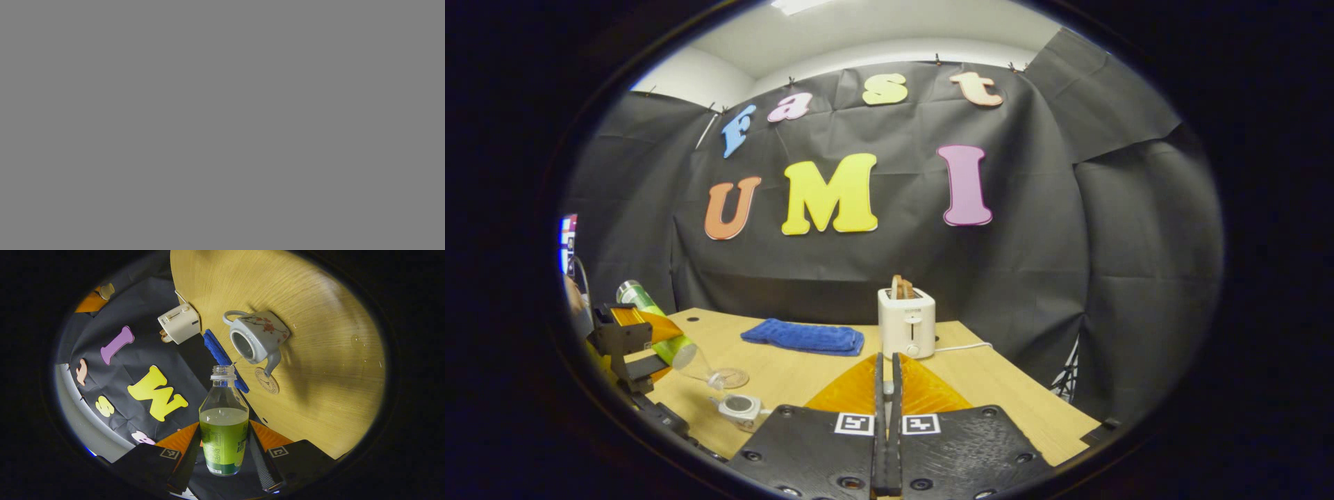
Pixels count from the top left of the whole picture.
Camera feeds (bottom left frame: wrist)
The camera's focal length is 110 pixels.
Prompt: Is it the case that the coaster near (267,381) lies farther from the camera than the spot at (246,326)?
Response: yes

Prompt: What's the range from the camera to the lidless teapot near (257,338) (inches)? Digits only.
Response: 3.7

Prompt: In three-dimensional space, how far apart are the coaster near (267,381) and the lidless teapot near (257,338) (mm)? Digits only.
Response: 195

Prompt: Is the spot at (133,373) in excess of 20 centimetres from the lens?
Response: yes

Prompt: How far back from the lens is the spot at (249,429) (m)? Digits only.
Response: 0.113

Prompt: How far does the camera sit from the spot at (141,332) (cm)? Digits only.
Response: 46.5

